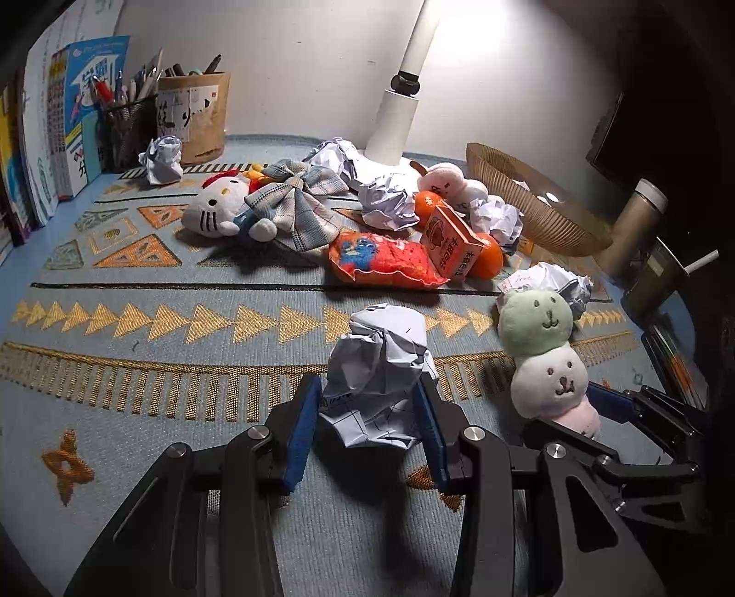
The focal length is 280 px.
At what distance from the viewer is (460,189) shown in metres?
0.26

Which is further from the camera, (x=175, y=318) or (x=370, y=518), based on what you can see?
(x=175, y=318)

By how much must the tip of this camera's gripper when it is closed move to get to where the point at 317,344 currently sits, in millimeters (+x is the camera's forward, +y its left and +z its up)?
(26, 26, 13)

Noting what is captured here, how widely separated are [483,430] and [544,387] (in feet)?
0.25

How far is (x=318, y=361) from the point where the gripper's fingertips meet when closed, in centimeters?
3.1

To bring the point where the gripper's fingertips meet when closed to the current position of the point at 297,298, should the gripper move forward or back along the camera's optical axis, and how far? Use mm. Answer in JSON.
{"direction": "forward", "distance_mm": 45}

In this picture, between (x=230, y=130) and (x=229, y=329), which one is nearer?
(x=229, y=329)

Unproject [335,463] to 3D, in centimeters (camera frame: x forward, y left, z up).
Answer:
(11.5, 1.3, -7.2)

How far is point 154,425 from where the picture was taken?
99mm

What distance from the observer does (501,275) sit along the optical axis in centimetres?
25.8

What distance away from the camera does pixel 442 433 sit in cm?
7.8

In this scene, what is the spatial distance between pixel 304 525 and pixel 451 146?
20.33 inches

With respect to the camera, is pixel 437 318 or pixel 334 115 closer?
pixel 437 318

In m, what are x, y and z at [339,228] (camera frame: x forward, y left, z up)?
(0.193, 0.018, 0.055)

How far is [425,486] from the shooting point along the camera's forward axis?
0.11 metres

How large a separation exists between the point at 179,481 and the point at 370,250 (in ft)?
0.55

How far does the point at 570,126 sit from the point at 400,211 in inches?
20.23

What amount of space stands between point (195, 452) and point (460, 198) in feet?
0.98

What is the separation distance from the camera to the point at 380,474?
115 millimetres

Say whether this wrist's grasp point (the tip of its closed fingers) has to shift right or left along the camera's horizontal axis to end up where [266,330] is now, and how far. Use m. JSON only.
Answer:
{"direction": "left", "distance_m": 0.056}

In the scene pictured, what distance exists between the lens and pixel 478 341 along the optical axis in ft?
0.62

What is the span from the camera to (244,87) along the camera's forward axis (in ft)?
0.93

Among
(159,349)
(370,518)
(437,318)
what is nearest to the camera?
(370,518)

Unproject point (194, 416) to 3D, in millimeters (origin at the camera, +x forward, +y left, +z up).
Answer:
(110, 81, -53)

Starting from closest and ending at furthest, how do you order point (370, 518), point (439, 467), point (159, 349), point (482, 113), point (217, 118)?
point (439, 467), point (370, 518), point (159, 349), point (217, 118), point (482, 113)

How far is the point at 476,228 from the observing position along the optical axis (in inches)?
9.99

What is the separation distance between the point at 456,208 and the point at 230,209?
22.3 cm
